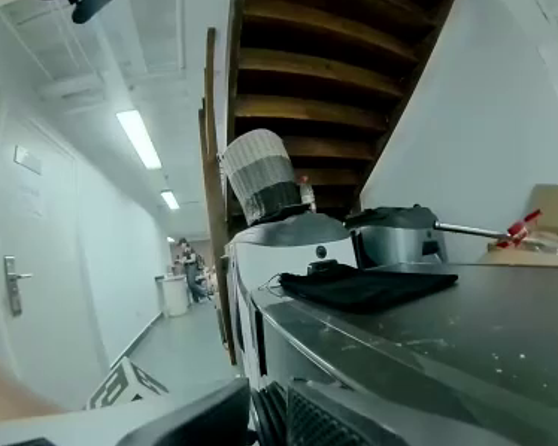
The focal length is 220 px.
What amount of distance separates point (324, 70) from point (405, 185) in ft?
3.31

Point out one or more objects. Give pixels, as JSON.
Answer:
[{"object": "dark cloth", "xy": [367, 285]}]

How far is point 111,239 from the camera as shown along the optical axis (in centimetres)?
225.6

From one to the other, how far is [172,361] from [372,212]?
2203mm

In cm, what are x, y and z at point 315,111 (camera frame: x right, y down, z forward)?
(24.3, -75.3, 147.3)

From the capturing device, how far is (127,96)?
151.7cm

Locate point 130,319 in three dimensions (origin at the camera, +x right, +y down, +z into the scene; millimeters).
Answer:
(-1829, 1125, 2263)

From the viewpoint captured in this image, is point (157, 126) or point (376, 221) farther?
point (157, 126)

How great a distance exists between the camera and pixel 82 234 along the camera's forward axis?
1660 mm

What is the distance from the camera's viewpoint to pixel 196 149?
307.4cm

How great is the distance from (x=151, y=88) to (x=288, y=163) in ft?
5.42

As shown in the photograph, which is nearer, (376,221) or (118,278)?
(376,221)

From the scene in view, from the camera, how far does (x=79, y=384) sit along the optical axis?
1.01m

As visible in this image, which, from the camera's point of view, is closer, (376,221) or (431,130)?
(376,221)

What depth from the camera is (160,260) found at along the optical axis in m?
3.86

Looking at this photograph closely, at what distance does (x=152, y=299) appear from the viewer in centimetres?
337.6

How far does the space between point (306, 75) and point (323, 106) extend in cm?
29.9

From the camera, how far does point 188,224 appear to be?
4.02m
